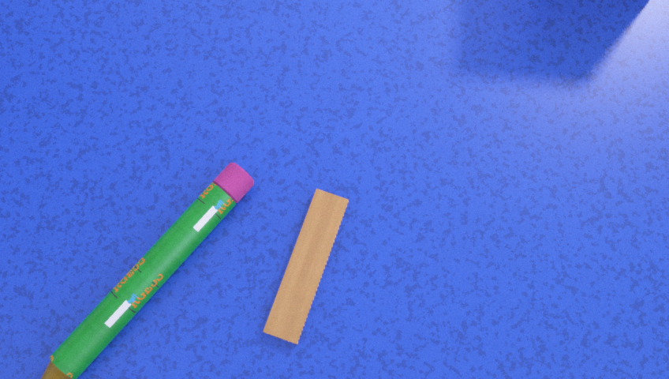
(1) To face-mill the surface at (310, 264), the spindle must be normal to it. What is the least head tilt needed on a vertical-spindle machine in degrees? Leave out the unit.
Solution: 0
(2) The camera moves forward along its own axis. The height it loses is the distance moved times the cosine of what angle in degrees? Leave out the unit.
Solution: 15
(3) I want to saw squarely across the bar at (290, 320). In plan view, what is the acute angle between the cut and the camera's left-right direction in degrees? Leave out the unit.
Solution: 16
